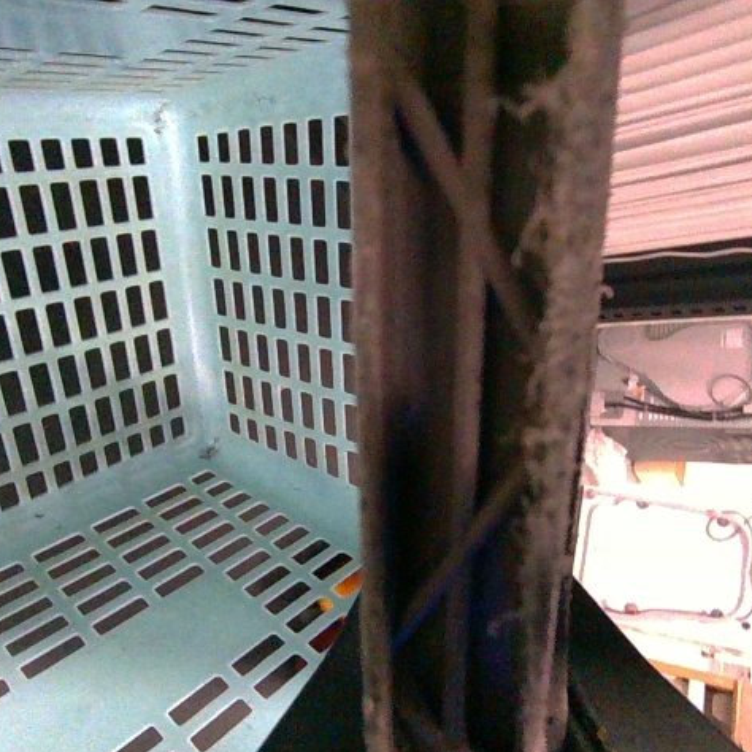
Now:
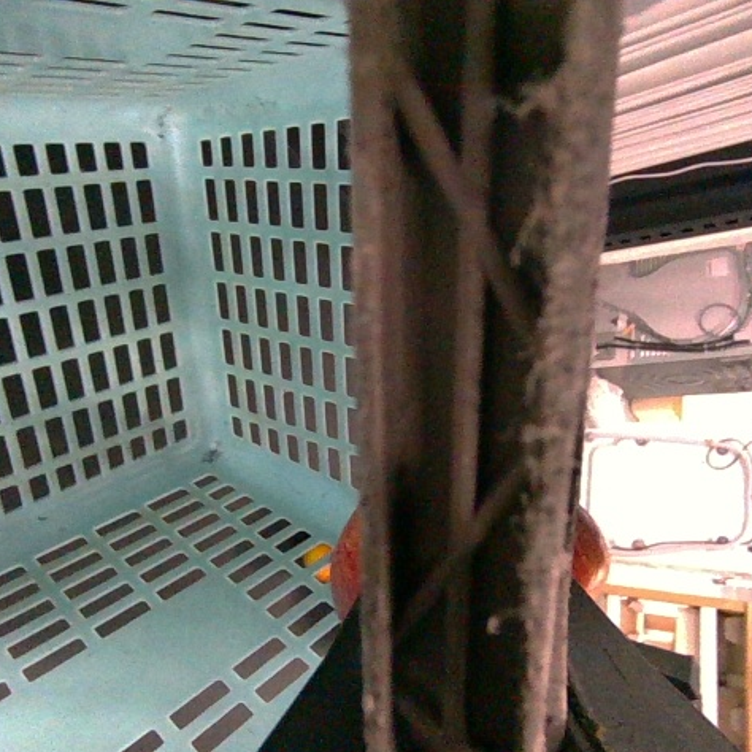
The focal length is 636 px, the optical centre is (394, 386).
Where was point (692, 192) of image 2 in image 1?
[727, 274]
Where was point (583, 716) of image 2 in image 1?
on the gripper
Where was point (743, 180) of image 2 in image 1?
out of view
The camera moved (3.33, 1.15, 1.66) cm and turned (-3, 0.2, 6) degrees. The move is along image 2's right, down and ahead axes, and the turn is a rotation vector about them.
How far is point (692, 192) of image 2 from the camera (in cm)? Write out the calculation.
Match in image 1: (727, 274)
Lens distortion: small
Without the rotation = (727, 274) rotated by (3, -0.2, -6) degrees = (713, 205)
Parallax in x = 713 - 692 = 21 px
Pixels from centre = 713 - 394 = 319 px
Depth = (focal length * move right - pixels from centre * move ahead) / parallax = (636 * 3.33 - 319 * 1.66) / 21 = (2117.88 - 529.54) / 21 = 1588.34 / 21 = 75.6 cm
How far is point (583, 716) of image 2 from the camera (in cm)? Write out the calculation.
Match in image 1: it moves with the camera, so can't triangulate
Estimated depth ≈ 7.1 cm
